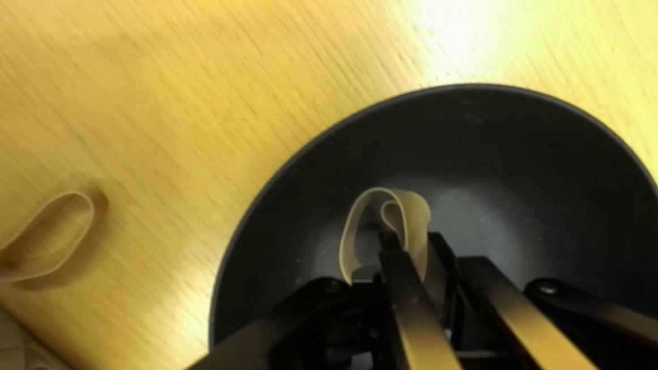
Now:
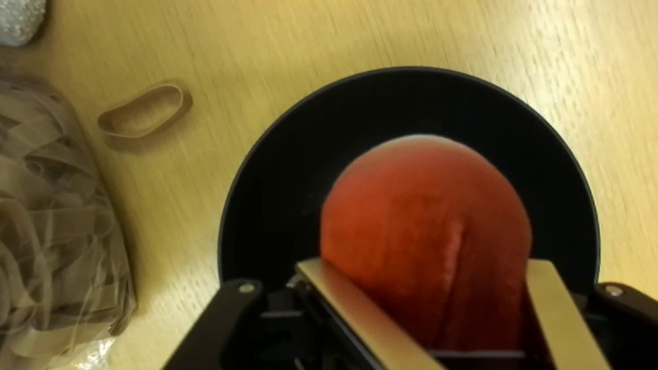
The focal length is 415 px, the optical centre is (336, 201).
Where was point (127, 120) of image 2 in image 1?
[29, 250]
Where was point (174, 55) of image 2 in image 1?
[58, 149]
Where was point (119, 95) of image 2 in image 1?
[5, 222]
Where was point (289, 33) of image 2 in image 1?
[199, 72]
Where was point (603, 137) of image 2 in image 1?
[607, 78]
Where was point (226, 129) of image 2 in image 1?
[164, 216]
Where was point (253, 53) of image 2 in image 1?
[161, 112]
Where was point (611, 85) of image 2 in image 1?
[602, 15]
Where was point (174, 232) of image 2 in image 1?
[147, 355]
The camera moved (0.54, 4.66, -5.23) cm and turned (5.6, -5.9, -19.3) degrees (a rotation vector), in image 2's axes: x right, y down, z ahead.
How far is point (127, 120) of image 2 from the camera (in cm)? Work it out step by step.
Match in image 1: (29, 250)
Lens distortion: small
Corrected for the turn = (29, 250) rotated by (-5.6, 5.9, 19.3) degrees = (83, 195)
Shift in y = 195 − 120 = 75 px
Pixels from centre = 195 − 201 = -6 px
Depth = (focal length × move down − pixels from centre × move ahead) / shift = (415 × 4.66 − (-6) × (-5.23)) / 75 = (1933.9 − 31.38) / 75 = 1902.52 / 75 = 25.4 cm
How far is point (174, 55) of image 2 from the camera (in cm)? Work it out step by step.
Match in image 1: (58, 149)
Lens distortion: small
Corrected for the turn = (58, 149) rotated by (-5.6, 5.9, 19.3) degrees = (143, 115)
Shift in y = 115 − 55 = 60 px
Pixels from centre = 115 − 201 = -86 px
Depth = (focal length × move down − pixels from centre × move ahead) / shift = (415 × 4.66 − (-86) × (-5.23)) / 60 = (1933.9 − 449.78) / 60 = 1484.12 / 60 = 24.7 cm
